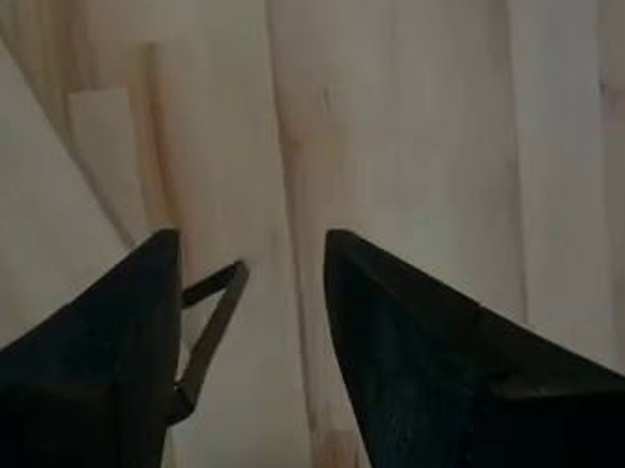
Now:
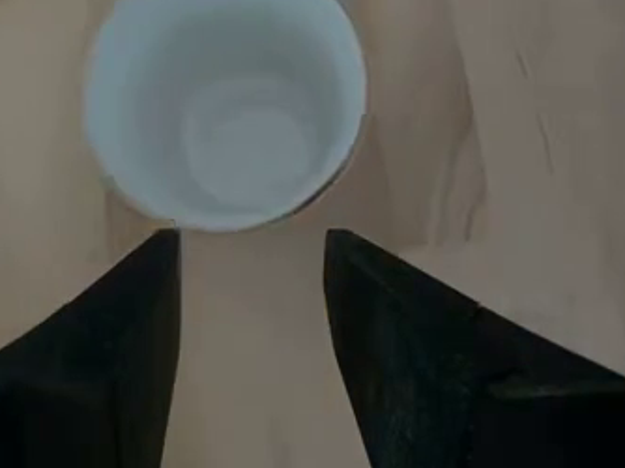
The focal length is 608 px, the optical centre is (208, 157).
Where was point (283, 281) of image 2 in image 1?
out of view
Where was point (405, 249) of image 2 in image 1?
out of view
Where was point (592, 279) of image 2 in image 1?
out of view
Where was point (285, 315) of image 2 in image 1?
out of view
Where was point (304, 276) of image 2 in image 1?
out of view
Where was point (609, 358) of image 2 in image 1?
out of view
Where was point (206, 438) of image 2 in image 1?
[327, 19]
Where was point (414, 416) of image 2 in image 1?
on the gripper
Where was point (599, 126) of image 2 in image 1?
out of view
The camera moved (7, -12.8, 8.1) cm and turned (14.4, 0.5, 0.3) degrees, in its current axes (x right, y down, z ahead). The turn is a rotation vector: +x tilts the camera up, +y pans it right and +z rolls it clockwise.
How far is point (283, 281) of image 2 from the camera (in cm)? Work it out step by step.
Match in image 1: out of view, so can't triangulate
Depth ≈ 30.0 cm
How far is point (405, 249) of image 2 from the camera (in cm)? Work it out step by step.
Match in image 1: out of view, so can't triangulate
Depth ≈ 29.4 cm
